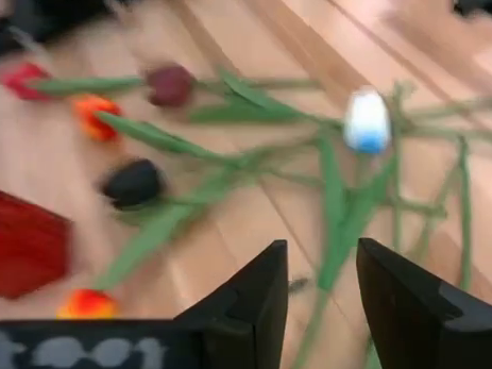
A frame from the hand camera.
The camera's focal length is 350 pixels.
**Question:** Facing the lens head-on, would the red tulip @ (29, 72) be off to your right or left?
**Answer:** Right.

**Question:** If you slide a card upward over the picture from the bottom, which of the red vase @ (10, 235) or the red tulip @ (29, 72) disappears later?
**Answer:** The red tulip.

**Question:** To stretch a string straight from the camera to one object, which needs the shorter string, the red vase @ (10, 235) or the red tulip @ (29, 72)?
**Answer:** The red vase.

